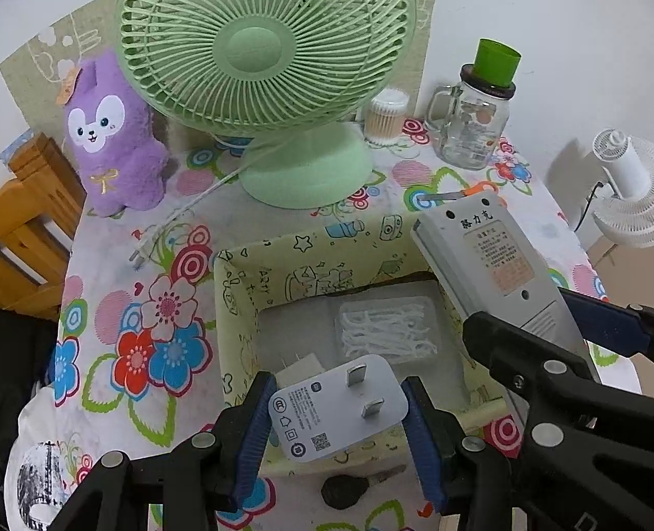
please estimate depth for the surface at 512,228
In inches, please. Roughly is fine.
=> 5
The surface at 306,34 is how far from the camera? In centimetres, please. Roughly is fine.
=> 16
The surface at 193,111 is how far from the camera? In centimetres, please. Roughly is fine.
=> 21
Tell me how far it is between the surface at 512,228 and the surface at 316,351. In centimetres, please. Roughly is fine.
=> 20
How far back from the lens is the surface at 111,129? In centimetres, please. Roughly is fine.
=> 28
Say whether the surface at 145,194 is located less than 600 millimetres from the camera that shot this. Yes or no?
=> yes
